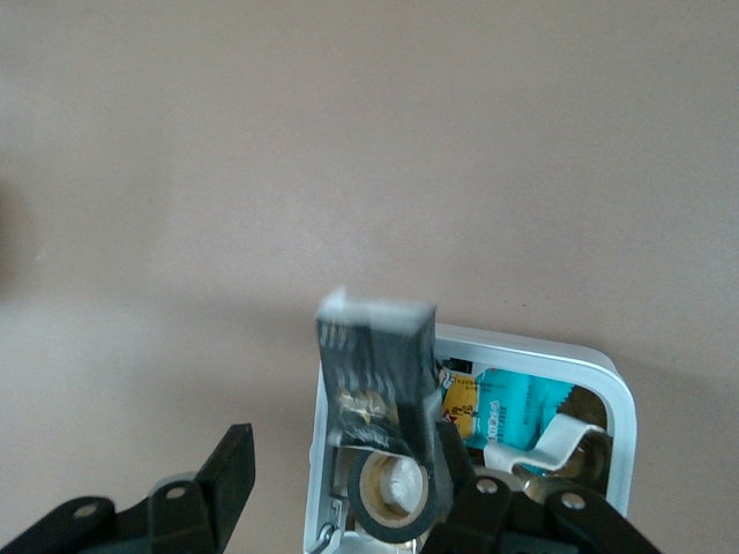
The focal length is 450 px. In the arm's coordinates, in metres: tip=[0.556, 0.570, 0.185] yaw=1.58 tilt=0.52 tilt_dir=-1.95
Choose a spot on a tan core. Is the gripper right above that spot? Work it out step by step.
Tan core: pixel (393, 494)
Going straight down, the gripper lands at: (390, 417)
Offset right in the picture ≈ -0.014 m
Offset up in the picture ≈ -0.047 m
Picture right, in the arm's axes = (cos(yaw), sin(yaw)) = (cos(1.58), sin(1.58)) = (-0.009, 1.000)
Picture up, in the arm's axes = (-sin(yaw), cos(yaw)) = (-1.000, -0.009)
Move = offset right · picture right + offset up · picture up = -0.014 · (-0.009, 1.000) + (-0.047) · (-1.000, -0.009) = (0.047, -0.014) m
Target = tip + move = (0.556, 0.570) + (0.047, -0.014) = (0.603, 0.556) m
Length of the move = √(0.047² + (-0.014)²) = 0.049 m
Lined up (within 0.02 m)? 0.049 ≥ 0.02, so no
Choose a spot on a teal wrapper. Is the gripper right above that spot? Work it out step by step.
Teal wrapper: pixel (520, 416)
Going straight down, the gripper lands at: (390, 417)
Offset right in the picture ≈ 0.050 m
Offset up in the picture ≈ -0.001 m
Picture right, in the arm's axes = (cos(yaw), sin(yaw)) = (cos(1.58), sin(1.58)) = (-0.009, 1.000)
Picture up, in the arm's axes = (-sin(yaw), cos(yaw)) = (-1.000, -0.009)
Move = offset right · picture right + offset up · picture up = 0.050 · (-0.009, 1.000) + (-0.001) · (-1.000, -0.009) = (0.001, 0.050) m
Target = tip + move = (0.556, 0.570) + (0.001, 0.050) = (0.557, 0.620) m
Length of the move = √(0.001² + 0.050²) = 0.050 m
Lined up (within 0.02 m)? 0.050 ≥ 0.02, so no
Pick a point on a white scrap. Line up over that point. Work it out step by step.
White scrap: pixel (554, 444)
Going straight down, the gripper lands at: (390, 417)
Offset right in the picture ≈ 0.066 m
Offset up in the picture ≈ -0.012 m
Picture right, in the arm's axes = (cos(yaw), sin(yaw)) = (cos(1.58), sin(1.58)) = (-0.009, 1.000)
Picture up, in the arm's axes = (-sin(yaw), cos(yaw)) = (-1.000, -0.009)
Move = offset right · picture right + offset up · picture up = 0.066 · (-0.009, 1.000) + (-0.012) · (-1.000, -0.009) = (0.011, 0.066) m
Target = tip + move = (0.556, 0.570) + (0.011, 0.066) = (0.567, 0.636) m
Length of the move = √(0.011² + 0.066²) = 0.067 m
Lined up already (within 0.02 m)? 0.067 ≥ 0.02, so no
